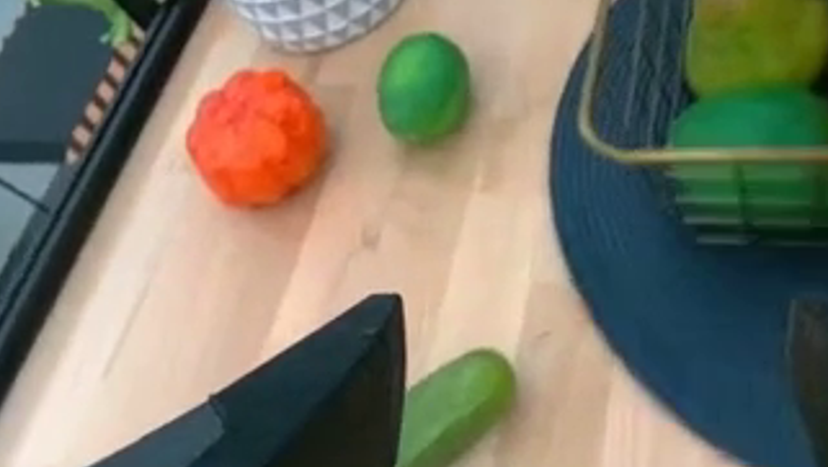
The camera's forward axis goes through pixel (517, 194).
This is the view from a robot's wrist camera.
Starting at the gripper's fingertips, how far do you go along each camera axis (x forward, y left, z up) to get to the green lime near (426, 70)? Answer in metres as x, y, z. (0.345, 0.059, 0.086)
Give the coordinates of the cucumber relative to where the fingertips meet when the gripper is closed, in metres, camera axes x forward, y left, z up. (0.250, 0.033, -0.068)
